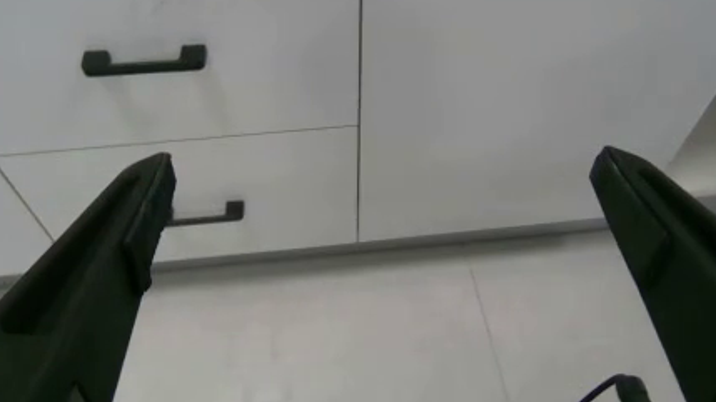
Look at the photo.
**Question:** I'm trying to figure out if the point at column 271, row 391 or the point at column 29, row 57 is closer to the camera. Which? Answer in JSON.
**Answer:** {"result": "point at column 29, row 57"}

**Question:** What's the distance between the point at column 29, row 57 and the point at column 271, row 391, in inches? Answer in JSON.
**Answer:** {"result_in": 18.8}

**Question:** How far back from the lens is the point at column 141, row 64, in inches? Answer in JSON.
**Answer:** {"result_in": 18.1}

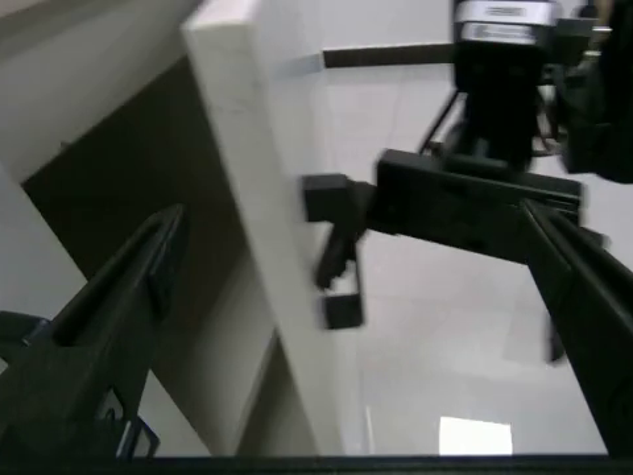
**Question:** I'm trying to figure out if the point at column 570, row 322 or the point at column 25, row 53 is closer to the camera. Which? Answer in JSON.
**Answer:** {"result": "point at column 570, row 322"}

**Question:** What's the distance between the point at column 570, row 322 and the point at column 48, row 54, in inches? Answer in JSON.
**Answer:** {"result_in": 8.9}

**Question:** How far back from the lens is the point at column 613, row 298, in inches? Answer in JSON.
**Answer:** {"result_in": 3.5}

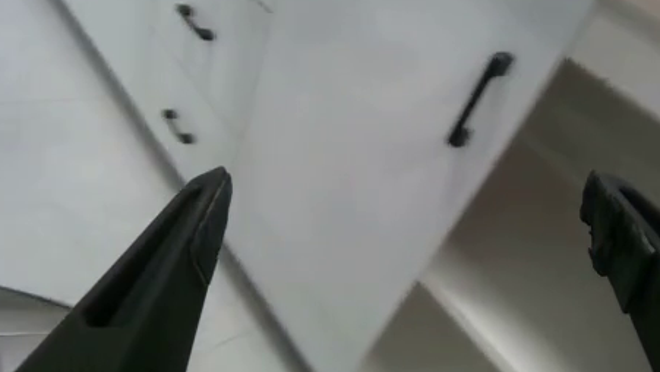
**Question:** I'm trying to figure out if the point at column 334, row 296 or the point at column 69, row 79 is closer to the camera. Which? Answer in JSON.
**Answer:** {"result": "point at column 334, row 296"}

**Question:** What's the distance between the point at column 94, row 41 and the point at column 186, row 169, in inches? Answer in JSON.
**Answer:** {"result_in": 20.8}

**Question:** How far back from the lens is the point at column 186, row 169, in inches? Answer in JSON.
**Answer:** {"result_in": 39.6}

